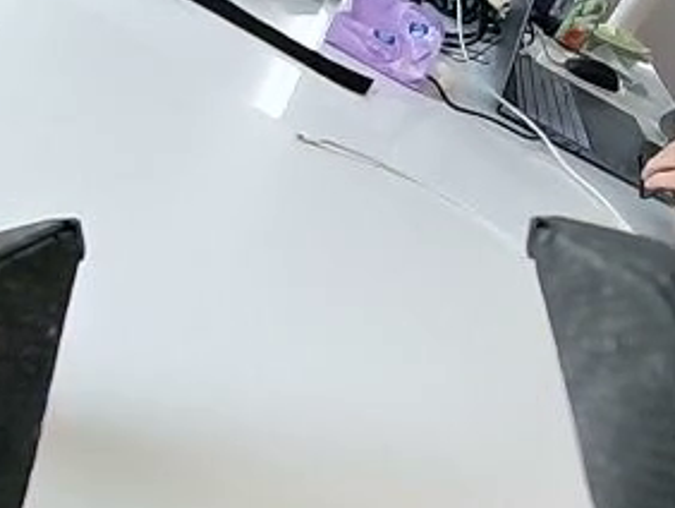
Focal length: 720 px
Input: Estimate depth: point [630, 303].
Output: Roughly 76 millimeters
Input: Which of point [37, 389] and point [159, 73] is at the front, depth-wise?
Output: Point [37, 389]
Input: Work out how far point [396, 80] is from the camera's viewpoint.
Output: Roughly 685 millimeters
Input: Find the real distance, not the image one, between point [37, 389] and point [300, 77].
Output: Roughly 522 millimeters
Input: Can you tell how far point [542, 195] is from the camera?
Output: Roughly 623 millimeters
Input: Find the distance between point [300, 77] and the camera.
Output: Roughly 586 millimeters
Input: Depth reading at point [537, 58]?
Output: Roughly 1001 millimeters
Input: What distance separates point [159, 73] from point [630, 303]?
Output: Roughly 451 millimeters
